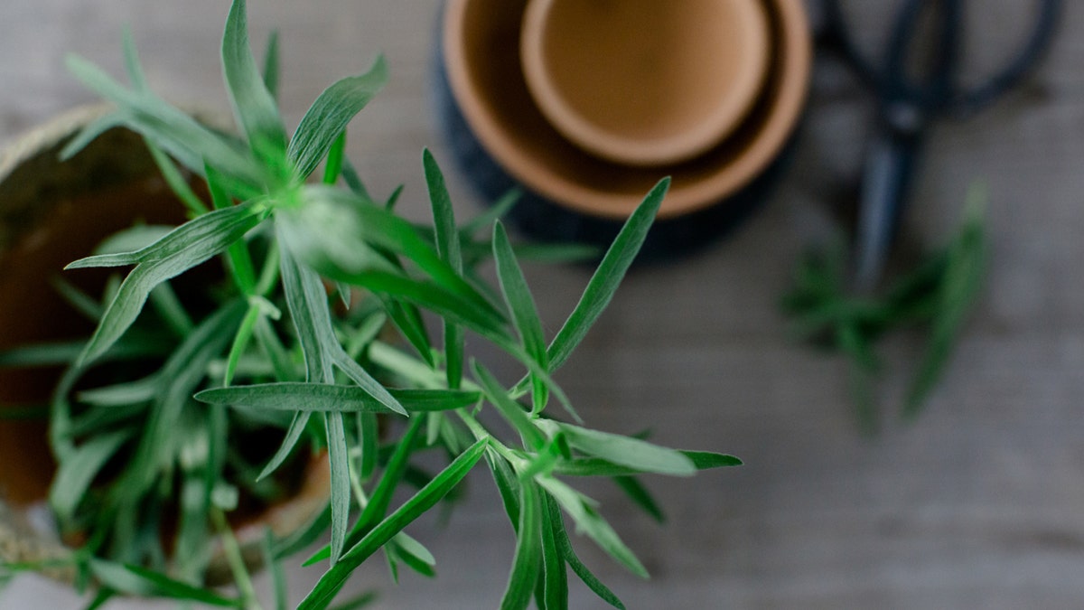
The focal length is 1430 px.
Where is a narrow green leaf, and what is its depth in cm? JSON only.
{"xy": [448, 255], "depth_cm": 29.1}
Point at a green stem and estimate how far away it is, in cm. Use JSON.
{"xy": [235, 560], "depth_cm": 36.0}
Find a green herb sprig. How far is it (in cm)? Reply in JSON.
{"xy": [892, 311], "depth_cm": 46.0}
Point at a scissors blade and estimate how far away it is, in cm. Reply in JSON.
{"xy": [880, 206], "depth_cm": 45.3}
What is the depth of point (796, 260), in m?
0.465
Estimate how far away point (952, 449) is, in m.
0.468
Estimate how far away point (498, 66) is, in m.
0.431
